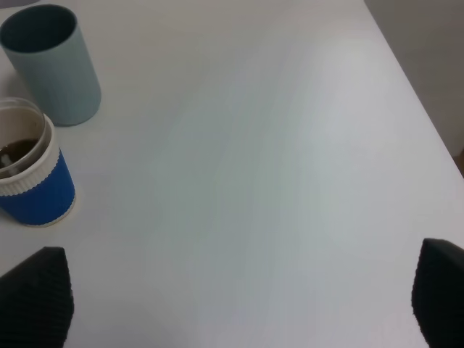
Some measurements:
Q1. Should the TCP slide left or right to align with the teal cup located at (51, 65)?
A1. Left, no doubt.

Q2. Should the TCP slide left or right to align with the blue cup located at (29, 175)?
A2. Left, no doubt.

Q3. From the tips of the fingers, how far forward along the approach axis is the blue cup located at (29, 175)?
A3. Estimated 19.9cm.

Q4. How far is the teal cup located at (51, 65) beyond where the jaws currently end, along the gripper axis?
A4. Approx. 29.7cm.

